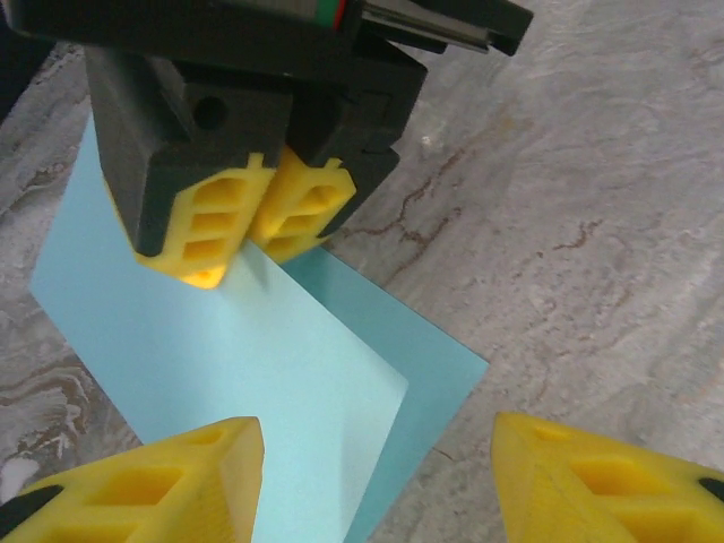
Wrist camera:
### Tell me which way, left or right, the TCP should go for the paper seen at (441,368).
Hmm, right.

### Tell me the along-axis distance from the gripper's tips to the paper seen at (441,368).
Around 43 mm forward.

